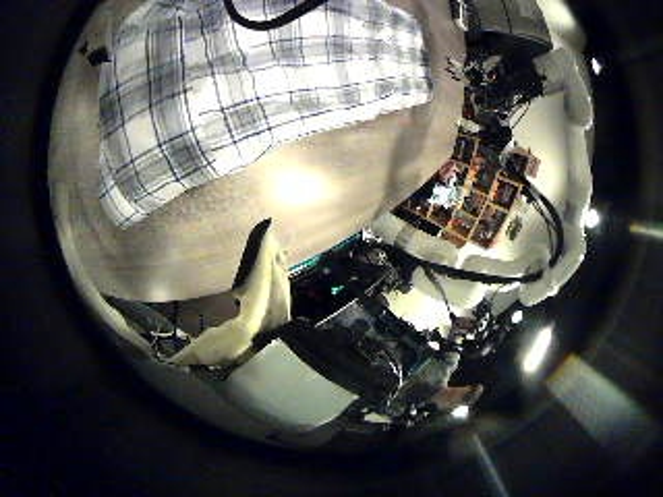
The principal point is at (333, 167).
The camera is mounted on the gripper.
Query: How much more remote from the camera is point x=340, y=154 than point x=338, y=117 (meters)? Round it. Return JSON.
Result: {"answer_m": 0.07}
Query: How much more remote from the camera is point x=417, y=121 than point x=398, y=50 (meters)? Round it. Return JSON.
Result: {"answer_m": 0.16}
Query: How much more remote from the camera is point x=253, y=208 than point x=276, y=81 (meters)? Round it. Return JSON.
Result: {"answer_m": 0.06}
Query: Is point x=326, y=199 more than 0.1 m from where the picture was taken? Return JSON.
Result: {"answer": true}
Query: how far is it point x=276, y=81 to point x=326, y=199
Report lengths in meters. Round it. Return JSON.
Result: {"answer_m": 0.20}
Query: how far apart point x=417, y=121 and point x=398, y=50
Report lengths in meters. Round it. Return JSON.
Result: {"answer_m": 0.21}
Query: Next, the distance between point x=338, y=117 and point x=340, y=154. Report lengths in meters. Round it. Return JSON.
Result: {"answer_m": 0.08}
